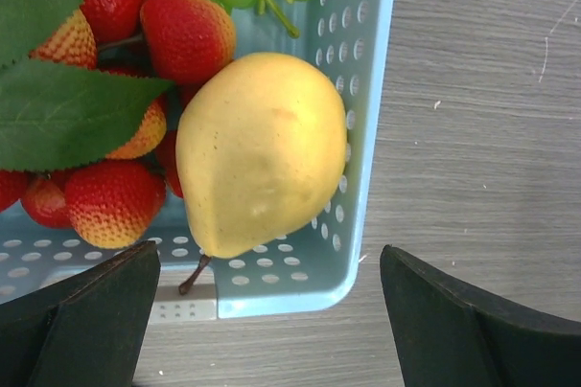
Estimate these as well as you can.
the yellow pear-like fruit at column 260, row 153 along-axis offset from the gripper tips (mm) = 17
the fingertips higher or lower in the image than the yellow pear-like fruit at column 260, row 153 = lower
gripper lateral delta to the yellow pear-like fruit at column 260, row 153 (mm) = left: 3
